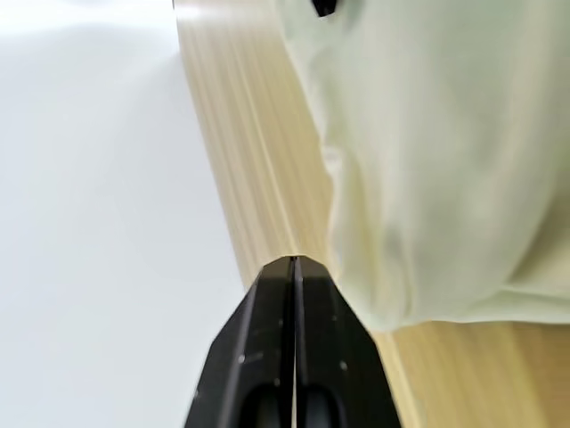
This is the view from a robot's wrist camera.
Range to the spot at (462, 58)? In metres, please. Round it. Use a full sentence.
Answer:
The distance between the lens and the spot at (462, 58) is 0.10 metres.
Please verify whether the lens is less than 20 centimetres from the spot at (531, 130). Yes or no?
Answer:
yes
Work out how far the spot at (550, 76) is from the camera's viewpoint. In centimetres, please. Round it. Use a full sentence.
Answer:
The z-distance from the camera to the spot at (550, 76) is 8 centimetres.
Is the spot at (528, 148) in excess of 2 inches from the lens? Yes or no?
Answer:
yes
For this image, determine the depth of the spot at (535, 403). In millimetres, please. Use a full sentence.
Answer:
The camera is separated from the spot at (535, 403) by 96 millimetres.
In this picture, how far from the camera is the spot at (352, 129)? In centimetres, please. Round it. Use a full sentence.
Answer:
The distance from the camera to the spot at (352, 129) is 14 centimetres.
